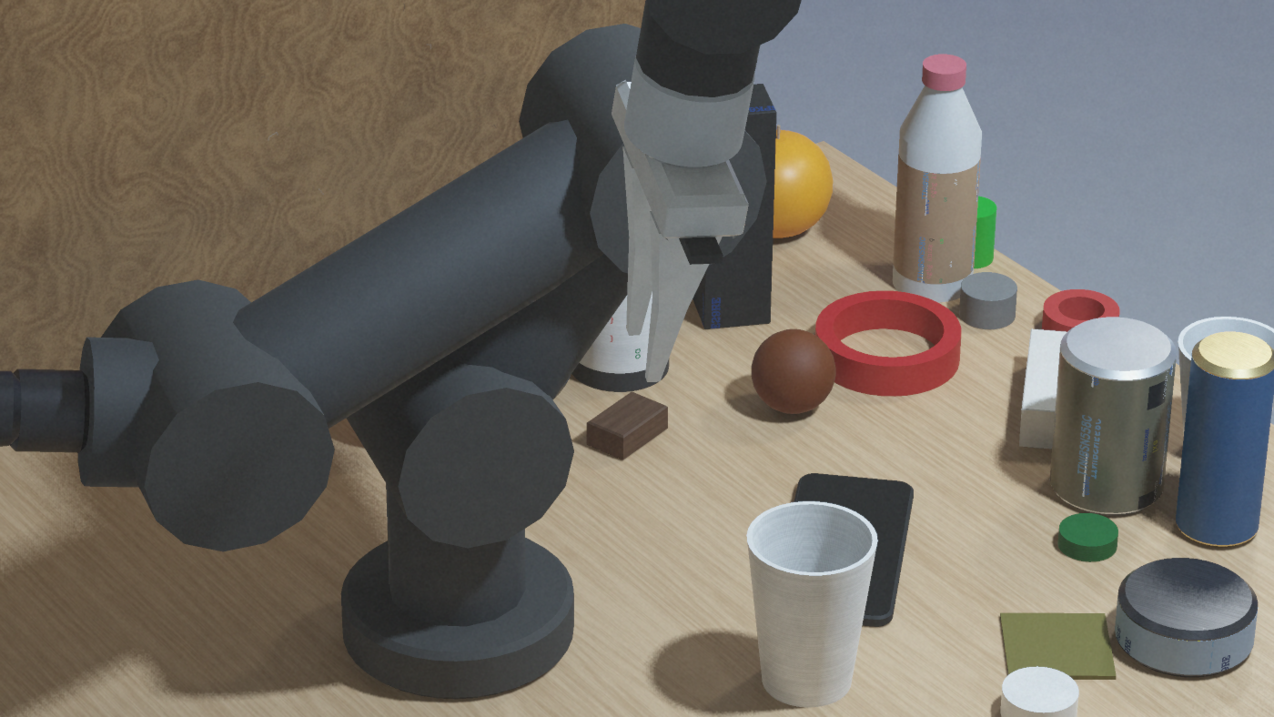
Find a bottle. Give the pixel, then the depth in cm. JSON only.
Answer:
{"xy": [937, 186], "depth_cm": 262.6}

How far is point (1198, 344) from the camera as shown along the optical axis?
237.6 centimetres

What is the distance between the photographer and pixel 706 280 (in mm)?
2620

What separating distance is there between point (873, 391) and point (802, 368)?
77 mm

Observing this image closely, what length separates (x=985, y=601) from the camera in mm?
2367

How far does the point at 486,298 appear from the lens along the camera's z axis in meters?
2.142

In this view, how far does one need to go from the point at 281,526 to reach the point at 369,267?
0.152 m

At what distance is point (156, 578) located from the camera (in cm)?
238.2

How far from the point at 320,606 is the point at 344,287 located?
30.7cm

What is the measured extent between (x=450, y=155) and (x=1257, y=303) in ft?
4.288

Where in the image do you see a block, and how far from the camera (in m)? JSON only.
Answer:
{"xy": [627, 425], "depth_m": 2.500}

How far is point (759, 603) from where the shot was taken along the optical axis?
224.6cm

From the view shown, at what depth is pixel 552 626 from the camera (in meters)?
2.286

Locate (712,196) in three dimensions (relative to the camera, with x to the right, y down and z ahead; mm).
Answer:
(38, -80, 1880)

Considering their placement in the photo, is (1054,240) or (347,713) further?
(1054,240)

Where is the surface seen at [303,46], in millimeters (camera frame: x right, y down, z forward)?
(-241, -225, 2744)

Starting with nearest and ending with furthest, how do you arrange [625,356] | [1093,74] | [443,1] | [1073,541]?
[1073,541], [625,356], [443,1], [1093,74]

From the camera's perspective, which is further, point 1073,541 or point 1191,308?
point 1191,308

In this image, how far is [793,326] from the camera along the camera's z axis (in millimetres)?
2647
